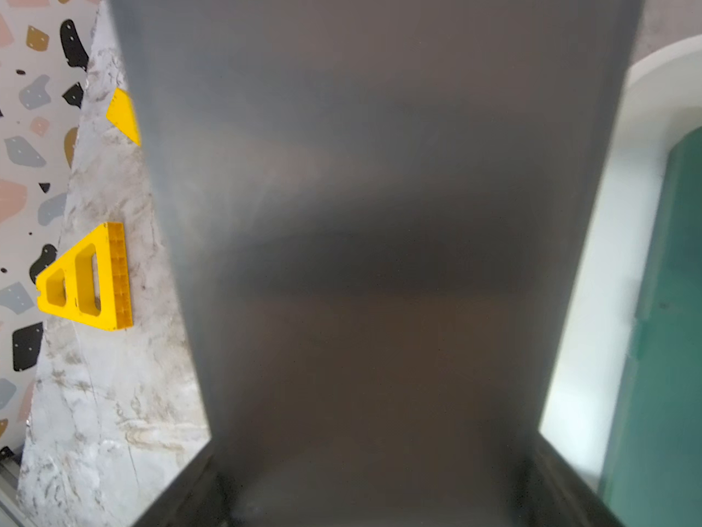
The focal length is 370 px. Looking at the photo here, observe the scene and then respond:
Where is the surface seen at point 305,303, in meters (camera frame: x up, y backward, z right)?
(-0.006, -0.064, -0.008)

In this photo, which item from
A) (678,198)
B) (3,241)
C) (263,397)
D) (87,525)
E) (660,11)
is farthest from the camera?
(3,241)

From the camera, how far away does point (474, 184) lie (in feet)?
0.176

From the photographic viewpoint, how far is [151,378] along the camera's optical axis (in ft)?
1.215

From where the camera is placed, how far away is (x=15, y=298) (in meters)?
0.479

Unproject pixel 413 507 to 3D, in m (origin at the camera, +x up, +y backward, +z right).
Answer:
(-0.051, -0.086, 0.015)

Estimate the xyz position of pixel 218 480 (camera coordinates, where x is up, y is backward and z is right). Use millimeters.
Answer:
(-44, -86, -29)

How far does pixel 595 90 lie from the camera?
1.85 inches

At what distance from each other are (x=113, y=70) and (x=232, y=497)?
432 millimetres

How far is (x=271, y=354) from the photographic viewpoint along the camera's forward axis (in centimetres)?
6.9

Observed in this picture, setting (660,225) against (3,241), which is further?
(3,241)

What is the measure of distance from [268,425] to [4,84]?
0.526m

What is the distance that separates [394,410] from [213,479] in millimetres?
43

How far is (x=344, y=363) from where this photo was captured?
0.227 feet

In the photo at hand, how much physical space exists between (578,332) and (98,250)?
41.4cm

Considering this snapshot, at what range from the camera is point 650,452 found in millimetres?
168

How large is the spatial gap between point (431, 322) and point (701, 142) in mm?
180

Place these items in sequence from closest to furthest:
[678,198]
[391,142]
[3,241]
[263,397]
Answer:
[391,142], [263,397], [678,198], [3,241]

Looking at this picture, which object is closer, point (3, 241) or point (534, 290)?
point (534, 290)

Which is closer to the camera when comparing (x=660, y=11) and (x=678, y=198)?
(x=678, y=198)

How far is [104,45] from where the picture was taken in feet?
1.272

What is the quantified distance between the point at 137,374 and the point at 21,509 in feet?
0.837

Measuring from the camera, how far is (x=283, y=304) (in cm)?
6.4
